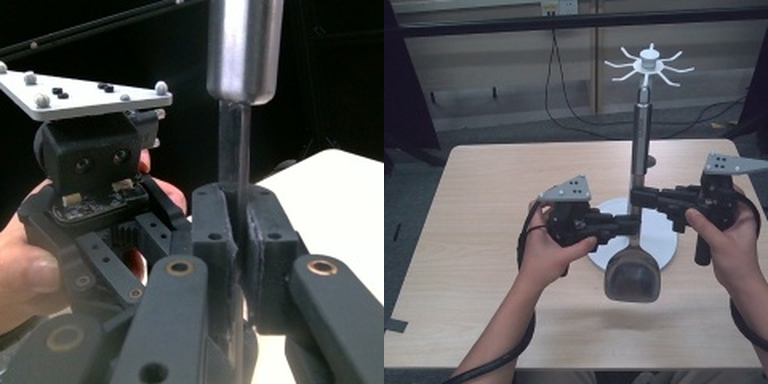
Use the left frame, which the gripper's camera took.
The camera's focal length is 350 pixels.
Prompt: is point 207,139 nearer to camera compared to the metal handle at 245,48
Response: no

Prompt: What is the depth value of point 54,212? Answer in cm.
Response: approx. 17.4 centimetres

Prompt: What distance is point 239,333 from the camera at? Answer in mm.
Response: approx. 110 millimetres

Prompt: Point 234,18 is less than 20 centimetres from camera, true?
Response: yes

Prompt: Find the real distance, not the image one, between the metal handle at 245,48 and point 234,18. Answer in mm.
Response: approx. 7 millimetres

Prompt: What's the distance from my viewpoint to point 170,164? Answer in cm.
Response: approx. 135.4 centimetres

